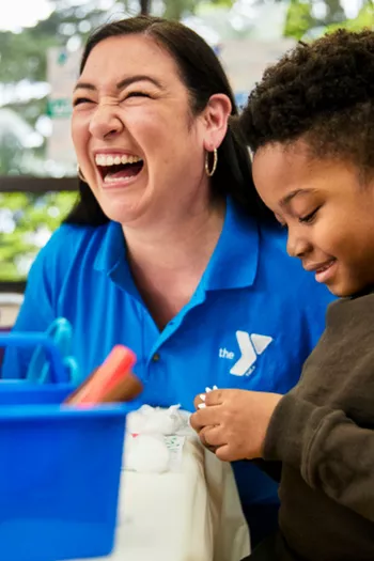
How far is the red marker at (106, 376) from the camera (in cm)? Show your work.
Opposite edges: (124, 346), (70, 405)
Real span parallel to the image plane ≈ 6.9 cm
Apparent span = √((124 − 70)² + (405 − 346)²) = 80 px
Focal length ≈ 670 px
Distance from the camera = focal length × real span / apparent span = 670 × 6.9 / 80 = 57.8 cm
